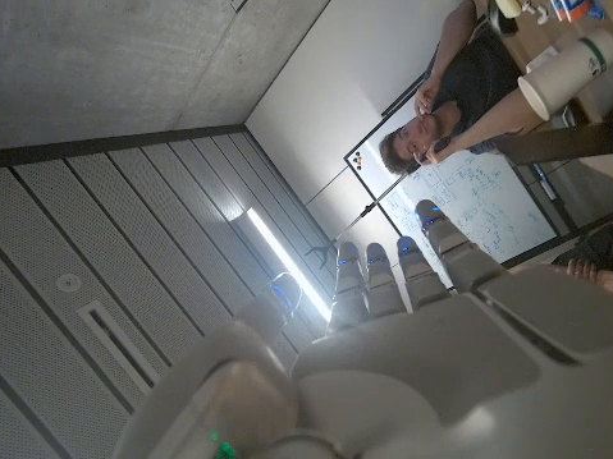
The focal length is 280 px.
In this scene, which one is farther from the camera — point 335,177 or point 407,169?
point 335,177

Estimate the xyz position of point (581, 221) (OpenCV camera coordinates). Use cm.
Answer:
(167.5, -4.1, 165.5)

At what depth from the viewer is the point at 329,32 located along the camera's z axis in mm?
2183

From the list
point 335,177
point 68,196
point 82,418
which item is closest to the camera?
point 82,418

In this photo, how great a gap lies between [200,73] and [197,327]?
1.343 meters

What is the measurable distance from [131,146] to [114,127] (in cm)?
14.3

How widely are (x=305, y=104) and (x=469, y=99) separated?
1513 mm

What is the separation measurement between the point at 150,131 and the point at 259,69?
885 millimetres

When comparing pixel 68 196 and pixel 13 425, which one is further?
pixel 68 196

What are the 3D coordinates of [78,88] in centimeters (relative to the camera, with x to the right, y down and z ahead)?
(-96.6, -54.7, 127.9)

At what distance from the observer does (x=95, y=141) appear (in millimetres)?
1584

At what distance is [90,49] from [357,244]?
82.29 inches

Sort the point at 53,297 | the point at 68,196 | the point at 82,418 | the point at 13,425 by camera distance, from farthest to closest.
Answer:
the point at 68,196 > the point at 53,297 > the point at 82,418 > the point at 13,425

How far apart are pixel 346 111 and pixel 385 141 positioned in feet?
3.648

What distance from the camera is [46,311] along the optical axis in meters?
1.113

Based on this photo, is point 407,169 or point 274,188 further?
point 274,188

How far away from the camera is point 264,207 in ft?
7.570

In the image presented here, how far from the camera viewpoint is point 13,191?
1243 millimetres

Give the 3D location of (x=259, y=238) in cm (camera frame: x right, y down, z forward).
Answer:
(-32.1, 6.1, 196.7)

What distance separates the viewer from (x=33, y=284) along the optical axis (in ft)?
3.713

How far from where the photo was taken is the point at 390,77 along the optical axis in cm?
209.1

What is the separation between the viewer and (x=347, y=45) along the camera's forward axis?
215.9 cm

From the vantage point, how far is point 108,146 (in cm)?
162.3
